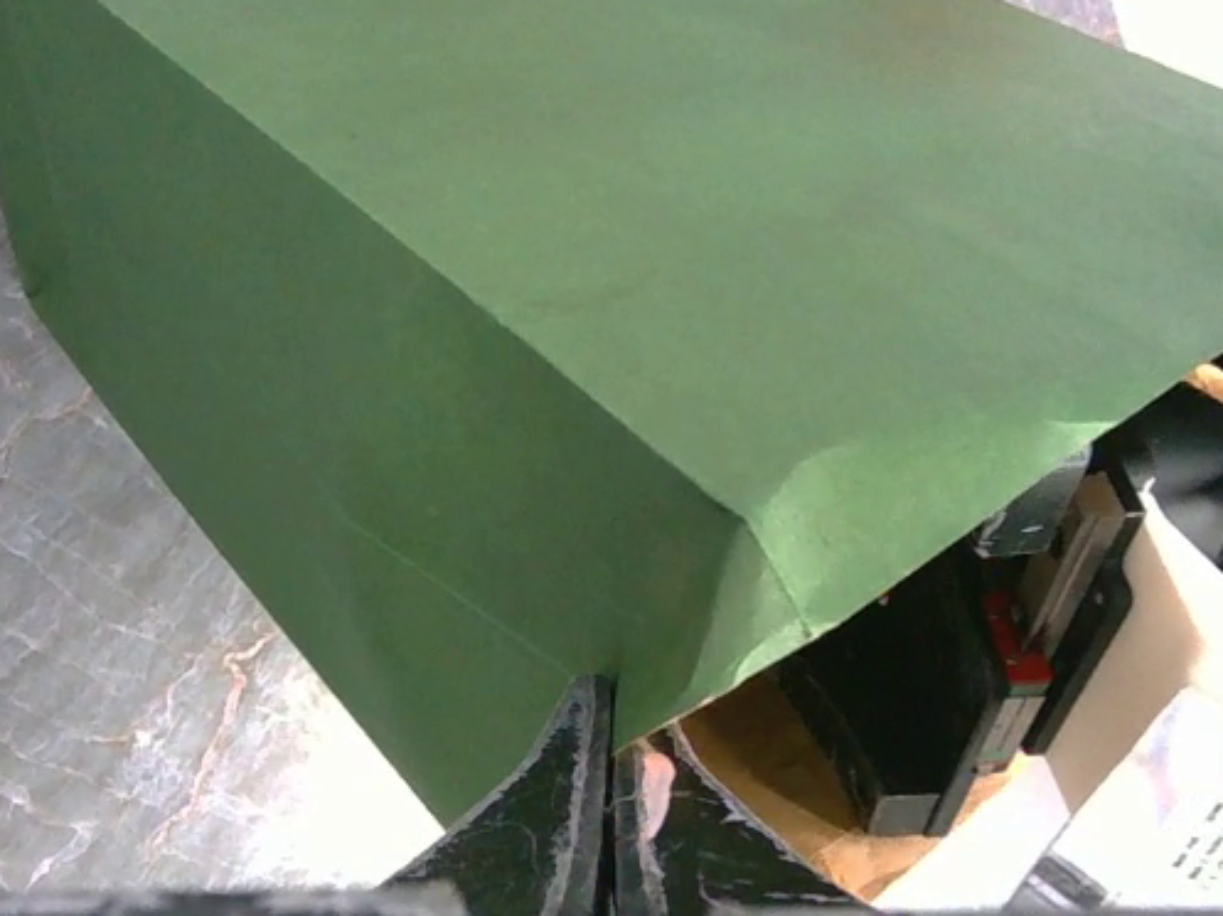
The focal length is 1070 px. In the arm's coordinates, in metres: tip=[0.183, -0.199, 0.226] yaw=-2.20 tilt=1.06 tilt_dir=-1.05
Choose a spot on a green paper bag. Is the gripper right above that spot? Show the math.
Green paper bag: pixel (596, 286)
Going straight down, the gripper lands at: (198, 645)
Gap right in the picture ≈ -0.013 m (as if seen from straight overhead; perspective puts the point's pixel right of the landing spot)
Gap up in the picture ≈ 0.051 m
Picture right, in the arm's axes = (cos(yaw), sin(yaw)) = (cos(-2.20), sin(-2.20)) = (-0.589, -0.808)
Picture up, in the arm's axes = (-sin(yaw), cos(yaw)) = (0.808, -0.589)
Move = gap right · picture right + gap up · picture up = -0.013 · (-0.589, -0.808) + 0.051 · (0.808, -0.589) = (0.049, -0.020) m
Goal = tip + move = (0.183, -0.199) + (0.049, -0.020) = (0.232, -0.219) m
Distance to move = √(0.049² + (-0.020)²) = 0.053 m
Lined up (within 0.02 m)? 0.053 ≥ 0.02, so no
